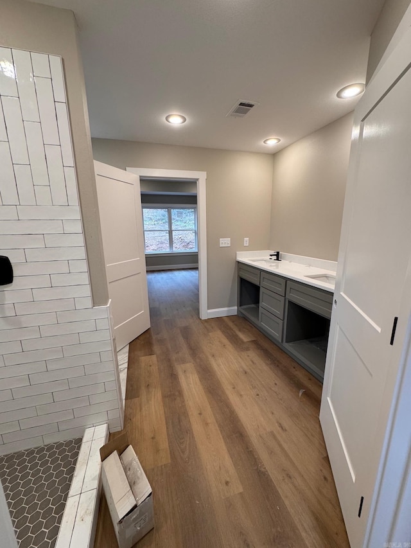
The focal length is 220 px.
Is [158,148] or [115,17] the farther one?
[158,148]

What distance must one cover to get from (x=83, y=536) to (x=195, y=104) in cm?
283

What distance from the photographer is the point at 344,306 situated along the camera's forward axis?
1203mm

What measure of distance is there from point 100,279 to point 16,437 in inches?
43.1

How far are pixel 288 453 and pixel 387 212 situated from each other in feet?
4.83

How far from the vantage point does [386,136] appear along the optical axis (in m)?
0.85

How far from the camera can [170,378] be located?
2062 mm

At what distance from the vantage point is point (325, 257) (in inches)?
95.9

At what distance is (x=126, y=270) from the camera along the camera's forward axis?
8.28 ft

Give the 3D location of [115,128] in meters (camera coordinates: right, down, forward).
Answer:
(-0.96, -1.55, 2.30)

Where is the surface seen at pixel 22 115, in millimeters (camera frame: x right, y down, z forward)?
(-912, -792, 1081)

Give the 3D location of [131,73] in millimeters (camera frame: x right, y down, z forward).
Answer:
(-525, -1417, 1531)

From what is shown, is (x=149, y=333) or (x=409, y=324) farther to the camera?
(x=149, y=333)

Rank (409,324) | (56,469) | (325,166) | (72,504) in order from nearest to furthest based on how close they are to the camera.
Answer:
(409,324) → (72,504) → (56,469) → (325,166)

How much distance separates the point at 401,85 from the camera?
0.75 meters

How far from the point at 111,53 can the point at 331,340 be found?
2316mm

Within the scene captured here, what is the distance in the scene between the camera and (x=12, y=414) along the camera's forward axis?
4.28 ft

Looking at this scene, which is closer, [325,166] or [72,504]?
[72,504]

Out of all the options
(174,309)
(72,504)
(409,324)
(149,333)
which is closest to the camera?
(409,324)

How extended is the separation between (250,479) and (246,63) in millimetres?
2577

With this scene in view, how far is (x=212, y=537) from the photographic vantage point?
989mm

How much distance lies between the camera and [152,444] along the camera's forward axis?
142 centimetres

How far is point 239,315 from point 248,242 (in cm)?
116
